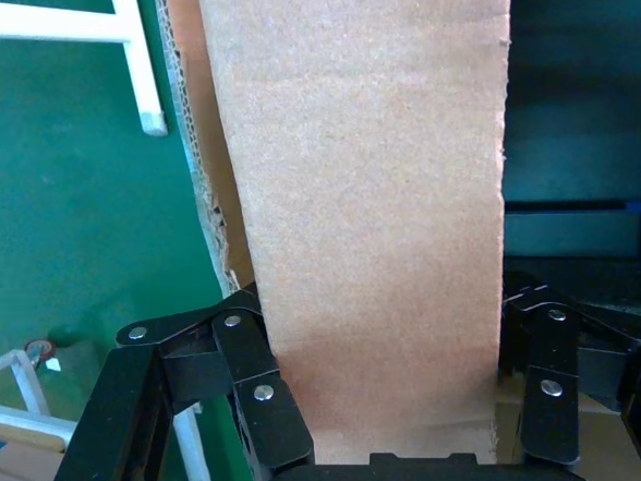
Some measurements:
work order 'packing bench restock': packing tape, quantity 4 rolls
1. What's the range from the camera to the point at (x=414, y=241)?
103 mm
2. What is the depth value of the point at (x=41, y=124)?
1413 mm
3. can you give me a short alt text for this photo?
a black gripper reaches around a brown cardboard flap above a green floor.
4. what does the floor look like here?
it's a plain green floor with some white metal legs standing on it.
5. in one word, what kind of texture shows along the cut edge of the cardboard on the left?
corrugated
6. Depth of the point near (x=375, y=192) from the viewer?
100 mm
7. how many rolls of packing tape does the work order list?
the work order lists 4 rolls of packing tape.
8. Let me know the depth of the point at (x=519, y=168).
388 mm
